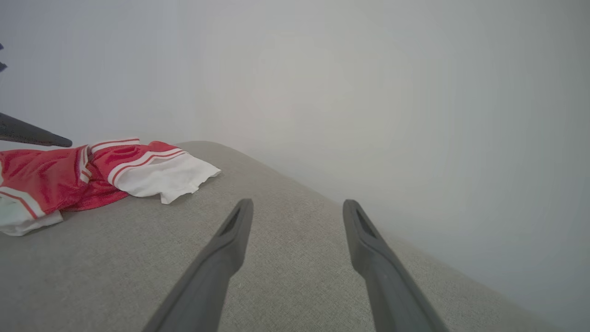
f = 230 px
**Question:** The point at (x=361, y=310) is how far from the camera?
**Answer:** about 21.4 centimetres

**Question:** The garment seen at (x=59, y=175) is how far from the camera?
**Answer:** about 28.6 centimetres

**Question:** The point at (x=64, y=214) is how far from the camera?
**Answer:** about 28.9 centimetres

